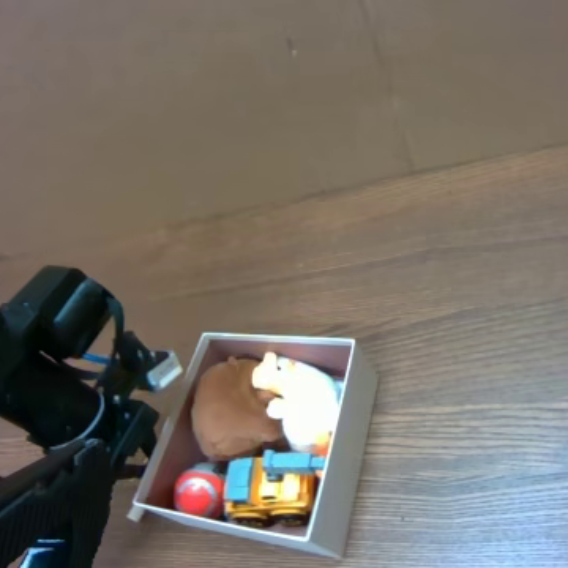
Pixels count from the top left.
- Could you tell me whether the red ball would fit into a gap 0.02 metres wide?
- No
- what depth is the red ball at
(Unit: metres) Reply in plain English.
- Estimated at 0.515 metres.
